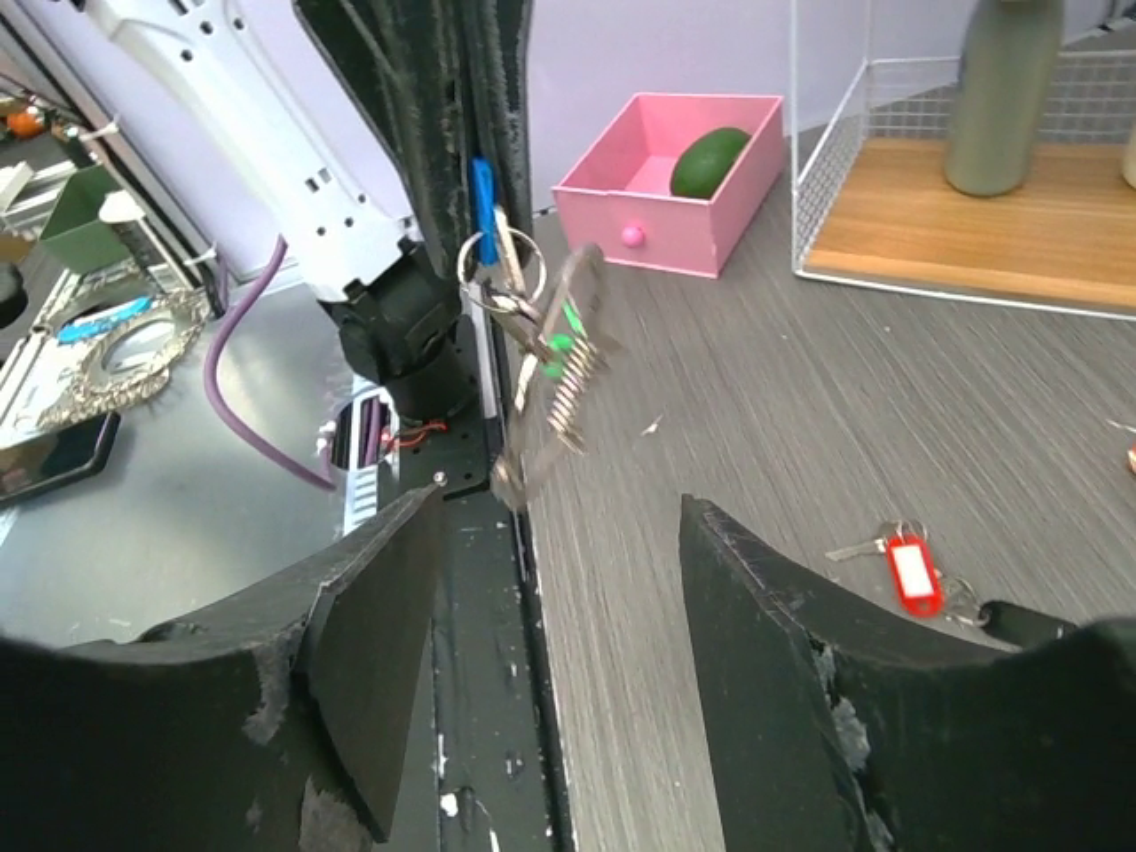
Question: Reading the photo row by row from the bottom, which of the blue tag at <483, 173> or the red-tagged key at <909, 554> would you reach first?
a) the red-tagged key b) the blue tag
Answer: a) the red-tagged key

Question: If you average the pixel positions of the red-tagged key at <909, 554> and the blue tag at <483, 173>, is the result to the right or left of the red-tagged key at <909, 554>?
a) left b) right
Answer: a) left

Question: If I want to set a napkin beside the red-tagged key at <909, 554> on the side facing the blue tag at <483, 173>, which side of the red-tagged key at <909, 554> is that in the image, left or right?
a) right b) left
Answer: b) left

